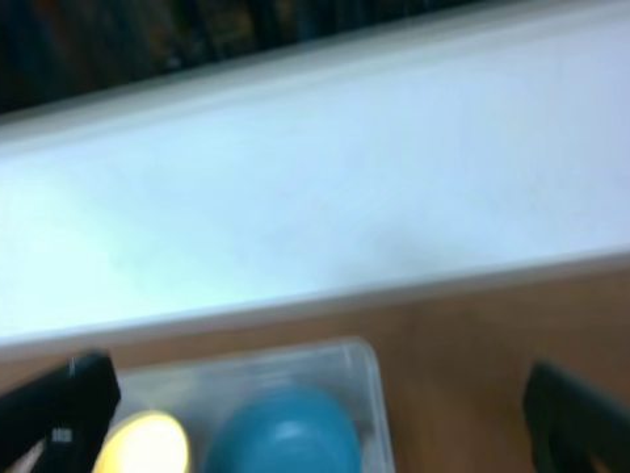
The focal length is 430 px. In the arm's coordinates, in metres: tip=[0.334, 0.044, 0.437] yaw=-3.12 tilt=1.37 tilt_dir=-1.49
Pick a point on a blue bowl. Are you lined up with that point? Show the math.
Blue bowl: at (289, 434)
Where the gripper would land if lowered vertically: below the image
Error right in the image ≈ -0.133 m
Error up in the image ≈ 0.198 m
Image right, in the arm's axes = (cos(yaw), sin(yaw)) = (cos(-3.12), sin(-3.12)) = (-1.000, -0.022)
Image up, in the arm's axes = (-sin(yaw), cos(yaw)) = (0.022, -1.000)
Move = error right · image right + error up · image up = -0.133 · (-1.000, -0.022) + 0.198 · (0.022, -1.000) = (0.137, -0.195) m
Goal = tip + move = (0.334, 0.044) + (0.137, -0.195) = (0.471, -0.151) m
Distance to move = √(0.137² + (-0.195)²) = 0.238 m
Lined up (within 0.02 m)? 0.238 ≥ 0.02, so no
